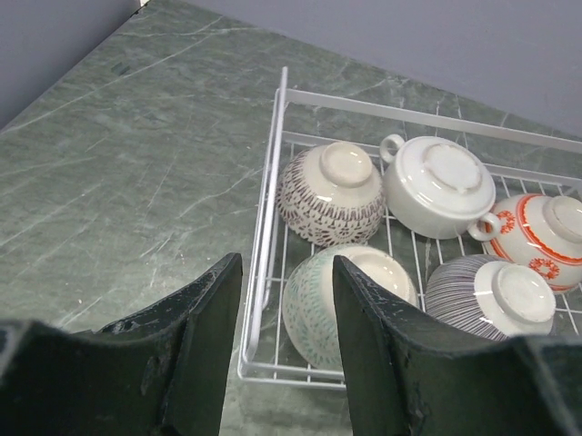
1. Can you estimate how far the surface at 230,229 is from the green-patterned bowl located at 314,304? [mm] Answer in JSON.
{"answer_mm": 159}
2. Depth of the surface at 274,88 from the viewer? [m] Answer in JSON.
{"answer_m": 0.522}
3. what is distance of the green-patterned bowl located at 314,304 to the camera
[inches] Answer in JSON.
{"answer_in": 10.1}
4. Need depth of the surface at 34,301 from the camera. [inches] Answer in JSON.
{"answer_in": 12.2}
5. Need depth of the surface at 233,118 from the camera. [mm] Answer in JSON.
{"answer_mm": 473}
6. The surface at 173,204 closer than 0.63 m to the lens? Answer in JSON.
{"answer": true}
